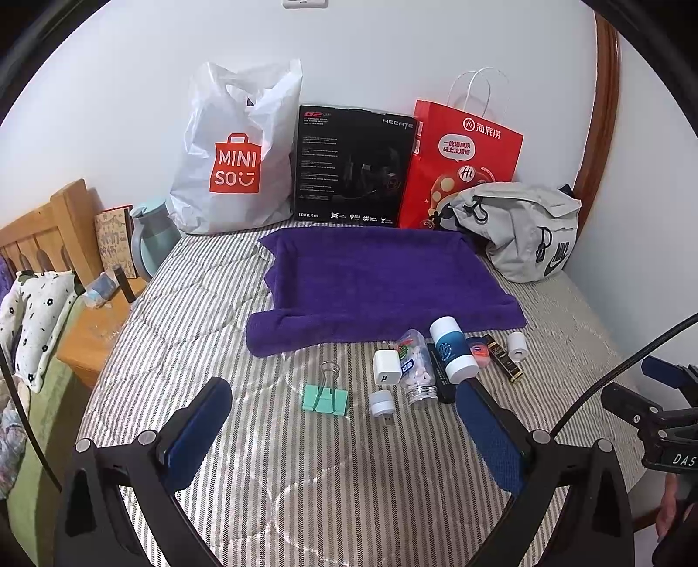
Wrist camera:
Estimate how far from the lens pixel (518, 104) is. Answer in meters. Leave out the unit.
0.390

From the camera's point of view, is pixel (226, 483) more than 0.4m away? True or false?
false

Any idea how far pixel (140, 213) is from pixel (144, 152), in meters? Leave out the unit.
0.203

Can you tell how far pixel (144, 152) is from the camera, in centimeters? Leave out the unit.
43.2

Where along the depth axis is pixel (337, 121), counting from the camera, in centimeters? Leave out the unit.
38.4

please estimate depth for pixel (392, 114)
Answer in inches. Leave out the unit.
14.9

